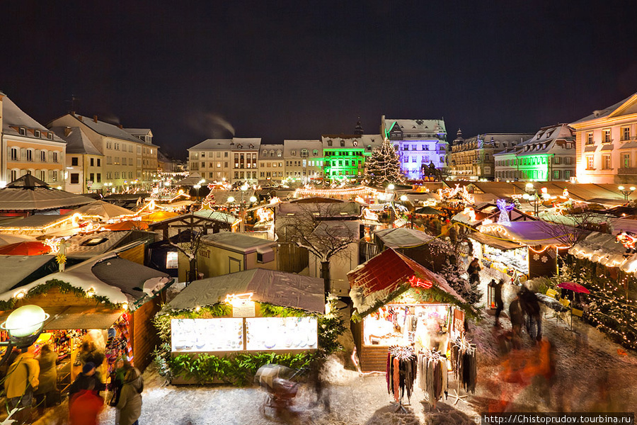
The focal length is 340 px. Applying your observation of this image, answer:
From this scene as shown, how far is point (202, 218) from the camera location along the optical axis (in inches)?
524

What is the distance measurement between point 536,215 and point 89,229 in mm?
19325

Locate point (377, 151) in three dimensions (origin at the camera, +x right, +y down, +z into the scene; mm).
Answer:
(7579, -7760, 43969)

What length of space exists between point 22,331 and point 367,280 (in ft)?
19.5

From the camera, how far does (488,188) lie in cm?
2702

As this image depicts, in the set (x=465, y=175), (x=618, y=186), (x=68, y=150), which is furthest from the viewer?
(x=465, y=175)

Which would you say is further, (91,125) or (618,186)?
(91,125)

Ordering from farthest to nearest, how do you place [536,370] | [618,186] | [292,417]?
1. [618,186]
2. [536,370]
3. [292,417]

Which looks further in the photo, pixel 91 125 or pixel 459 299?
pixel 91 125

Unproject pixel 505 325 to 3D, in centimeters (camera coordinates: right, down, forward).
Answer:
(519, 313, 951)

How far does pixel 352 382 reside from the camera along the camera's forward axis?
272 inches

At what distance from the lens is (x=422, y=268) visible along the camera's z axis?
7.66m

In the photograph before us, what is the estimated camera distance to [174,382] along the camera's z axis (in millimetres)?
6715

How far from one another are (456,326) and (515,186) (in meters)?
24.7

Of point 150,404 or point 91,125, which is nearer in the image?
point 150,404

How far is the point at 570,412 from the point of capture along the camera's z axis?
232 inches

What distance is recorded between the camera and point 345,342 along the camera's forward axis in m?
8.65

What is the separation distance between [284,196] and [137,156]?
38.3m

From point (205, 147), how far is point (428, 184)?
52.0m

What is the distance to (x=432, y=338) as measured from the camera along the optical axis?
6688 millimetres

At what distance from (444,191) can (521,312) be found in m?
21.8

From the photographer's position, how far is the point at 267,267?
1091 cm

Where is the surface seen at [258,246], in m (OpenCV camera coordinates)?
(-1.79, 1.01, 10.27)
